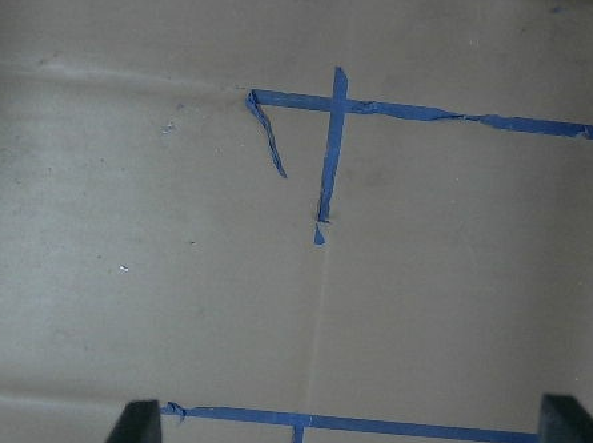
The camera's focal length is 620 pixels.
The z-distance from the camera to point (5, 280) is 45.7 centimeters.
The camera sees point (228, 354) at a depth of 47.2 centimeters.
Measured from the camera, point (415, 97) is 43.6 centimeters away.
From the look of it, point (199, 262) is 45.7 centimeters from the camera.
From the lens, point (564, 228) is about 45.8 centimeters away.
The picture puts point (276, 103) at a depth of 43.5 centimeters.
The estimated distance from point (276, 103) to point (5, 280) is 23.6 centimeters.
